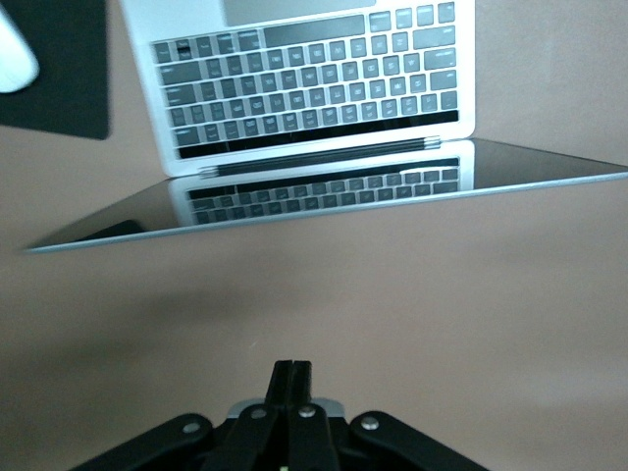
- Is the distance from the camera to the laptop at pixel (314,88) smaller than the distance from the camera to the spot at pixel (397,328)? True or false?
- true
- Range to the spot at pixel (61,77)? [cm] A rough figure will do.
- 35 centimeters
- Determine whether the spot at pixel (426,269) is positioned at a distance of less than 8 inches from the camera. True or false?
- false
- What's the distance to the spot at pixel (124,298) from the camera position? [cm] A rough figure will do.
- 42 centimeters
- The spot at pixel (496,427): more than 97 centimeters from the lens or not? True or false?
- false
